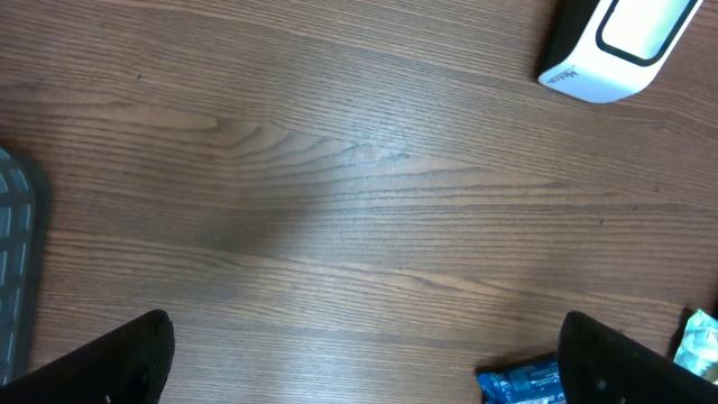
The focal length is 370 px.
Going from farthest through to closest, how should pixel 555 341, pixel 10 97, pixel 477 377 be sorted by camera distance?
pixel 477 377, pixel 10 97, pixel 555 341

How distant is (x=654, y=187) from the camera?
42.5 centimetres

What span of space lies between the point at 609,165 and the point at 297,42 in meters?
0.366

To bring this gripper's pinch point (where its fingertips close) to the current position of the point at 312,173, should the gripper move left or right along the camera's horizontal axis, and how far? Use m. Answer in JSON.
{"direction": "left", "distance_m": 0.047}

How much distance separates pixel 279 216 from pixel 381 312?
0.484 feet

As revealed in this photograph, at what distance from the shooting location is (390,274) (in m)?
0.382

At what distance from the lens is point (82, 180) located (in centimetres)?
32.2

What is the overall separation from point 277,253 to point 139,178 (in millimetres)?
143

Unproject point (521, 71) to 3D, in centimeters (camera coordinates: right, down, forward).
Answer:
(16.7, -13.9, 38.0)

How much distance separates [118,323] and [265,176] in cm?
19.7

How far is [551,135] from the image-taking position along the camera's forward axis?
1.295 feet

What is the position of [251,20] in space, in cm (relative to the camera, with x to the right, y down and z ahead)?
(-10.0, -16.7, 33.0)

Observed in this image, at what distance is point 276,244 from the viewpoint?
0.358m

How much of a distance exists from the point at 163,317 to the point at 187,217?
273mm

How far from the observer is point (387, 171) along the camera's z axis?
0.368 m

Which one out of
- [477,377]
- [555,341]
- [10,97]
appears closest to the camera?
[555,341]

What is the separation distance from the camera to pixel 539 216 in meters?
0.404

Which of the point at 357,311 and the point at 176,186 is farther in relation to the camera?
the point at 357,311

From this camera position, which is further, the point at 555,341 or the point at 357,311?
the point at 357,311

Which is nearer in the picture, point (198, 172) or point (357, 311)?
point (198, 172)

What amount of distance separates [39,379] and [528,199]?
16.35 inches

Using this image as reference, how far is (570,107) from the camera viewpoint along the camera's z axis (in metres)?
0.394

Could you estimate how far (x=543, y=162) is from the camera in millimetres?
397

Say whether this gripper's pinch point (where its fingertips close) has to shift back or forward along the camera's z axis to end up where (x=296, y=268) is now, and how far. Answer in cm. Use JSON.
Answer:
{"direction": "forward", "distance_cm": 27.0}

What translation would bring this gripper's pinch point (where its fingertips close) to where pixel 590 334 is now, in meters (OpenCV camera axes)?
(0.051, -0.005, -0.016)

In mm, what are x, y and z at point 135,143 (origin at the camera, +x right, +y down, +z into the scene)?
(-204, -54, 326)

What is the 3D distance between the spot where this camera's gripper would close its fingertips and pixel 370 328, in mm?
307
